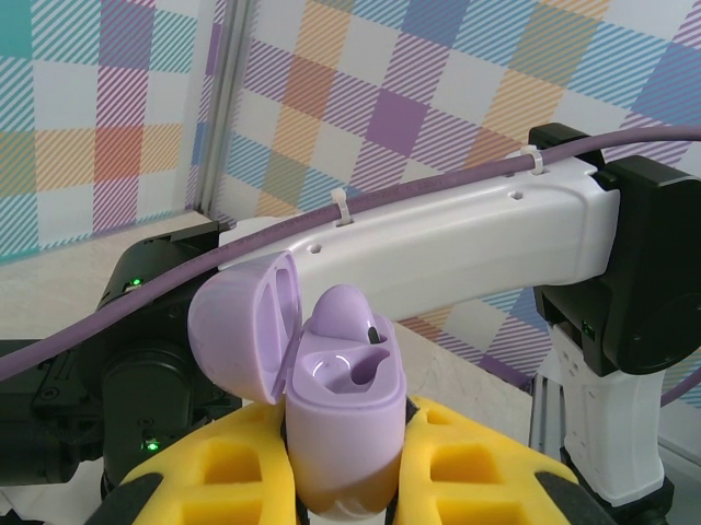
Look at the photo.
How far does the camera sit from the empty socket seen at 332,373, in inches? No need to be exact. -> Maybe 3 inches.
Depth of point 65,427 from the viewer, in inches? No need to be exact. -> It's roughly 8 inches from the lens.
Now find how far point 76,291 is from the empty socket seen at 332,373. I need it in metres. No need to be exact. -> Around 0.60 metres, point to point.
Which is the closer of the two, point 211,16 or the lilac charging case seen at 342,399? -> The lilac charging case seen at 342,399, it seems.
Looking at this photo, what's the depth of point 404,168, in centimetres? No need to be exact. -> Looks like 74 centimetres.
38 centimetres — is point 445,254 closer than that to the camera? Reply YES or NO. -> YES
